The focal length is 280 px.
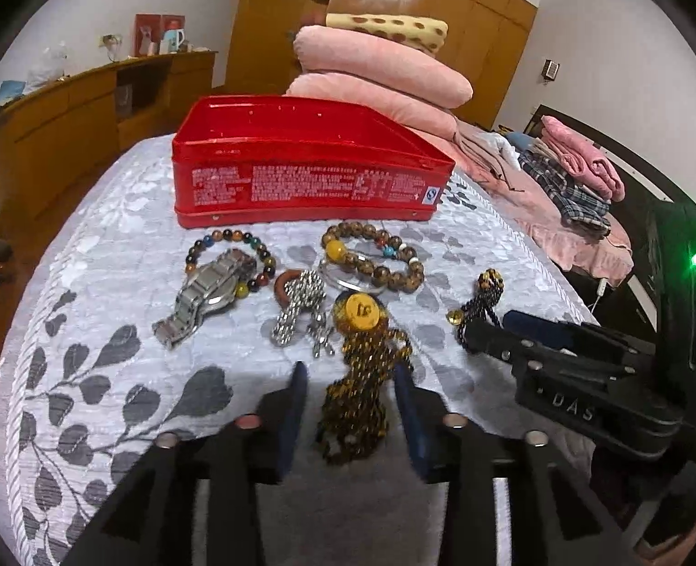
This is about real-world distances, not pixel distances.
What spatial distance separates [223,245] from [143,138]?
6.419 feet

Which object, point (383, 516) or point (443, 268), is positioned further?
point (443, 268)

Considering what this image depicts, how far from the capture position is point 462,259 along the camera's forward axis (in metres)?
0.24

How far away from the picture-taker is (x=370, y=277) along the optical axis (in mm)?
192

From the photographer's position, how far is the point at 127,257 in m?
0.15

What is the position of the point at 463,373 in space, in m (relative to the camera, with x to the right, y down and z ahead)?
(0.070, 0.054, 0.155)

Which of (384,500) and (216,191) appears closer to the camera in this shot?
(384,500)

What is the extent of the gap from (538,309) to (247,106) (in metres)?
0.42

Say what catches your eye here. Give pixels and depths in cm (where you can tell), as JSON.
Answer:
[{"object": "red tin", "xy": [304, 176], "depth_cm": 19.5}, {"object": "many-coloured bead bracelet", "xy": [265, 263]}, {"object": "silver watch", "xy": [204, 295], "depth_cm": 13.3}]

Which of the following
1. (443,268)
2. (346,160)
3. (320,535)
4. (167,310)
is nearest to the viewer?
(320,535)

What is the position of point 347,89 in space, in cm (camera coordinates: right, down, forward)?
(-0.3, -65.4, 78.7)

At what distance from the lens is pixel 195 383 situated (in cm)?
11.3

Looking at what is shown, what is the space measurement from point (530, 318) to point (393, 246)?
0.12 meters

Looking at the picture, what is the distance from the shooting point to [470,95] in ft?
2.55

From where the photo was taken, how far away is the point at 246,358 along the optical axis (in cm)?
13.1

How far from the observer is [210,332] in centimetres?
13.5

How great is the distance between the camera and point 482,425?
0.13 metres

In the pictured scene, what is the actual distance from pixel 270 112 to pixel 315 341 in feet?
1.11
